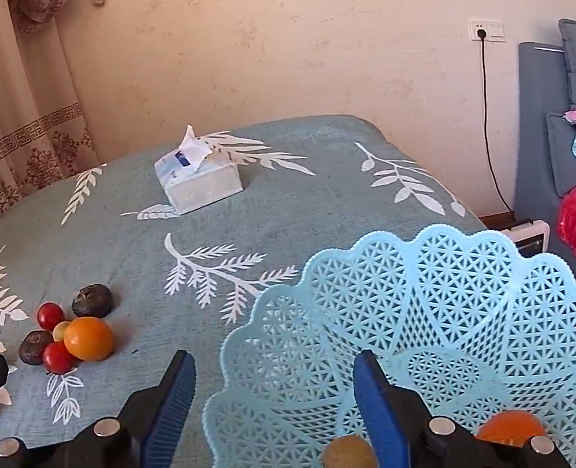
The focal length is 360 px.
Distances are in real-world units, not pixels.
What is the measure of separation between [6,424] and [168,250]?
0.800 feet

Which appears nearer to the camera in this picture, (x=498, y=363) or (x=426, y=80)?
(x=498, y=363)

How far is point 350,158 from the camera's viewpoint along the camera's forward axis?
0.484m

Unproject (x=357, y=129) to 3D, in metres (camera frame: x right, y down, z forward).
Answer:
(0.115, -0.174, 0.560)

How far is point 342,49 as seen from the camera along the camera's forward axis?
1.097 meters

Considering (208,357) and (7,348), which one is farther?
(7,348)

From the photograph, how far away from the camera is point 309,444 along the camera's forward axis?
164mm

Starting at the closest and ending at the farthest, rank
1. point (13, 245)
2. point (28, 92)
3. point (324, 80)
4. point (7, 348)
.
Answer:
1. point (7, 348)
2. point (13, 245)
3. point (28, 92)
4. point (324, 80)

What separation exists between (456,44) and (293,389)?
4.537ft

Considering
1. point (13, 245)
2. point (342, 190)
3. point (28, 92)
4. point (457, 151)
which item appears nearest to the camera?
point (342, 190)

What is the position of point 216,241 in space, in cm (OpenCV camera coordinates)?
(-7.4, 0.8, 36.2)

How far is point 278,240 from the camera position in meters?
0.347

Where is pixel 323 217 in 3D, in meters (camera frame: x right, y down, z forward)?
(0.037, -0.017, 0.367)

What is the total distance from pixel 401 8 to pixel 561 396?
1.290 meters

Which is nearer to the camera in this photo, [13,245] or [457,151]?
[13,245]

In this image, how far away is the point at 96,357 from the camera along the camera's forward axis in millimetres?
240

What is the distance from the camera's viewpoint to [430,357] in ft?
0.653

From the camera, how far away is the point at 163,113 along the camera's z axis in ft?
3.723

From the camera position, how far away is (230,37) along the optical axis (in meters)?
1.041

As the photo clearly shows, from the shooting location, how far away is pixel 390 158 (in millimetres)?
470

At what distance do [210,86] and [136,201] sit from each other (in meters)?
0.767

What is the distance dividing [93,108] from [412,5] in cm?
119.0

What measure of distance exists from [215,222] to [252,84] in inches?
34.91
